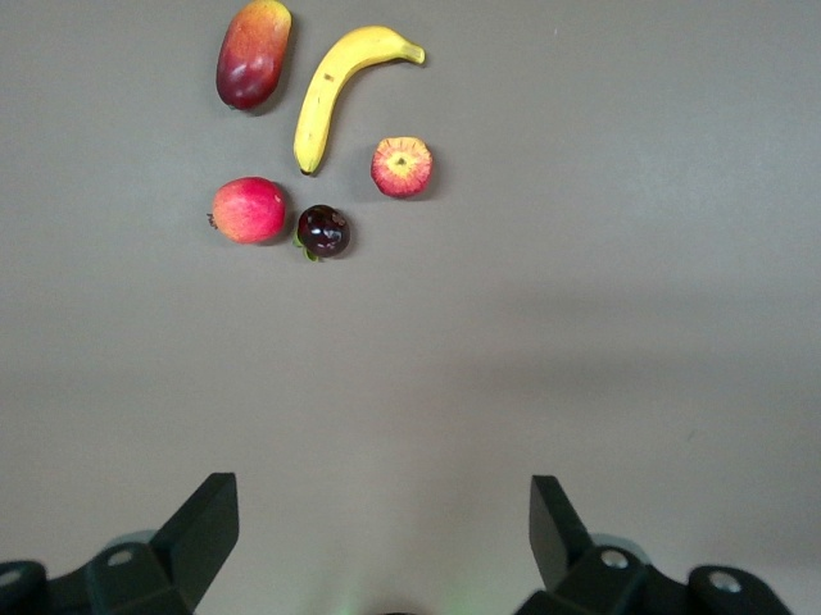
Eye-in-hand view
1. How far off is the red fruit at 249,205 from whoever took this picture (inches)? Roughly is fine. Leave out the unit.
21
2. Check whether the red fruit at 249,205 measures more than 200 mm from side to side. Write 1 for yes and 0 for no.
0
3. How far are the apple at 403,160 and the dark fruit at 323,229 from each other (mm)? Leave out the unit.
116
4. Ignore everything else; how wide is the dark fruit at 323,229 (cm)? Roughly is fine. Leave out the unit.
6
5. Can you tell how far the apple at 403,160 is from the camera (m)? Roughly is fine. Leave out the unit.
0.53
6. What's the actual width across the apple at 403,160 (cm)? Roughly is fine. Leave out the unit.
7
